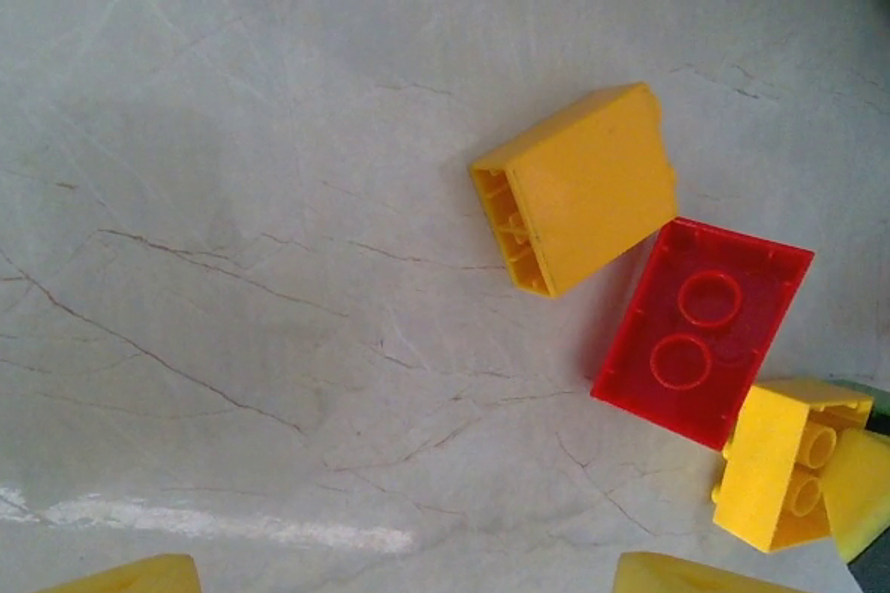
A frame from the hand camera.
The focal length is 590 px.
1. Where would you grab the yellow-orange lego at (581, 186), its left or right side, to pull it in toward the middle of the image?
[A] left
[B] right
A
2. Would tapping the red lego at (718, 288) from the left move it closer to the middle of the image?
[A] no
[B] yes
A
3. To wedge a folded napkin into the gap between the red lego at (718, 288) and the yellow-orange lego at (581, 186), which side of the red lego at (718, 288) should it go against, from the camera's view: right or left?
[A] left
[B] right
A
